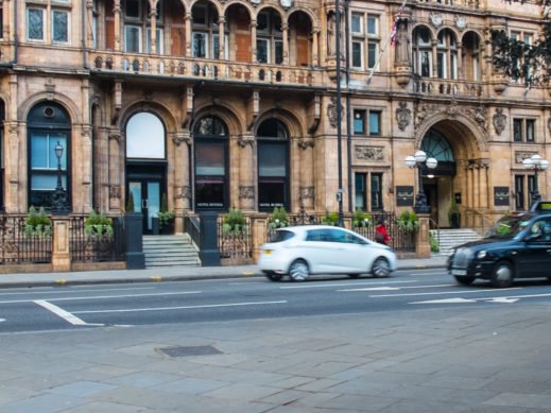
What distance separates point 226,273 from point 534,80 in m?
15.5

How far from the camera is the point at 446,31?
4181cm

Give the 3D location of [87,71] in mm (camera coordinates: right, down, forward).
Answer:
(-7343, -5288, 33613)

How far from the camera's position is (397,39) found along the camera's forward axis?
40.0 m

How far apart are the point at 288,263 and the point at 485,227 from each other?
67.2ft

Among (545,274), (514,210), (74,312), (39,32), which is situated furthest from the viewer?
(514,210)

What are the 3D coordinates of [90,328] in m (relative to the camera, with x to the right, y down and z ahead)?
(-2.95, 1.96, 13.73)

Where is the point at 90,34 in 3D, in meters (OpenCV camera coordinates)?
(-7.33, -6.85, 34.15)

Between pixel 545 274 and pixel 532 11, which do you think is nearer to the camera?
pixel 545 274

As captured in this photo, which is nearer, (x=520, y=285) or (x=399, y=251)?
(x=520, y=285)

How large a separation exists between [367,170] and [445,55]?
773 centimetres

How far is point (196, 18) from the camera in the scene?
37405 millimetres

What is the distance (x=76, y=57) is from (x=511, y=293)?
21.5 metres

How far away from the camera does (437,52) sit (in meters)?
41.6

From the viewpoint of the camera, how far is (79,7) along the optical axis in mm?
33708

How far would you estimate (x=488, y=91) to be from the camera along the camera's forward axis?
42.4 m

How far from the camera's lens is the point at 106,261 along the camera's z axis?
29.8 meters

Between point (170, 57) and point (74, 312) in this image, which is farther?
point (170, 57)

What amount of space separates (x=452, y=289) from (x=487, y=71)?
24.8 metres

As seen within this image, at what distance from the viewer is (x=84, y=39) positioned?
111 feet

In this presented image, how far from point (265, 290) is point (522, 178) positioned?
26113mm

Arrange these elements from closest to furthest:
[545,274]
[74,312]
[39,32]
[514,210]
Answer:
1. [74,312]
2. [545,274]
3. [39,32]
4. [514,210]

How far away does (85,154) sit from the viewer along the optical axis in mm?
33670
